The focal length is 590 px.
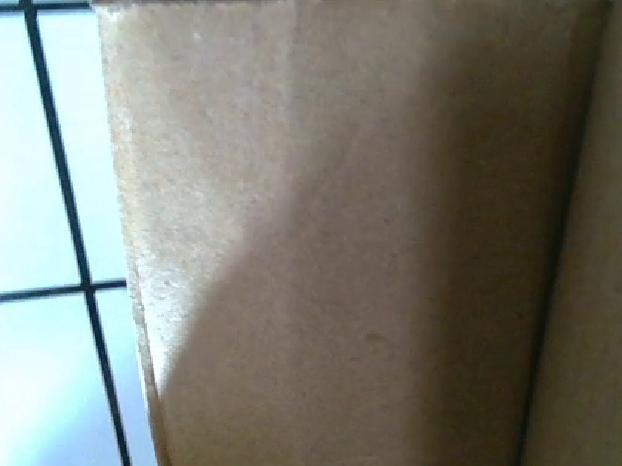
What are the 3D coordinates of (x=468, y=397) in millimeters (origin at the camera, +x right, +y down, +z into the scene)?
(18, 19, 65)

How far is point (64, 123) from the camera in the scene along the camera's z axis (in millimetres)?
209

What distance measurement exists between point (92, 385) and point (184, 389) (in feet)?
0.640

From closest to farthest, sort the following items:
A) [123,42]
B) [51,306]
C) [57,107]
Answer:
[123,42], [57,107], [51,306]

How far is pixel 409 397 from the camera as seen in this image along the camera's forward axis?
65 millimetres

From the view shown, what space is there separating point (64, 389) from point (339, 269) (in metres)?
0.216

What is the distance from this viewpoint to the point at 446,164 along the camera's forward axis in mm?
56

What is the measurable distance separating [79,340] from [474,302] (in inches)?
8.18

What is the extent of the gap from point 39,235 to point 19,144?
3.4cm

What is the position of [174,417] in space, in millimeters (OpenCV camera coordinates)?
(-16, 22, 69)

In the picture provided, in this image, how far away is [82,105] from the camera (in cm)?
20.8

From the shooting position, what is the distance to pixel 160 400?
0.225 ft

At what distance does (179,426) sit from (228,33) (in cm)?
4.5

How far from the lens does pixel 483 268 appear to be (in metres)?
0.060

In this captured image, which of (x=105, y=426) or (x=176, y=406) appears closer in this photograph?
(x=176, y=406)

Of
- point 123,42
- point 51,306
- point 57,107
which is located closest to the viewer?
point 123,42

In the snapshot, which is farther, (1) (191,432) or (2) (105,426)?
(2) (105,426)

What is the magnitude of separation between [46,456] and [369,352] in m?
0.235

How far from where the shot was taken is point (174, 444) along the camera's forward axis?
70 millimetres

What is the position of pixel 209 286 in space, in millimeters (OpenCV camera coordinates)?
(-11, 6, 62)

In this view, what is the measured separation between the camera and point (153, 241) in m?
0.062

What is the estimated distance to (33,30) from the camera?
0.652 feet
